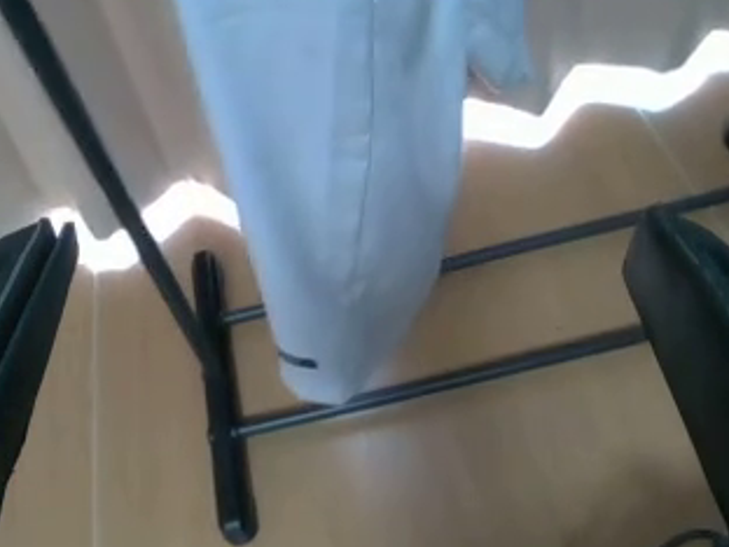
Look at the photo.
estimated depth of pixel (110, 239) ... 108.5 cm
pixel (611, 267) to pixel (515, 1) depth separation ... 29.7 cm
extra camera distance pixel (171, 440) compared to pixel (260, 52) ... 52.6 cm
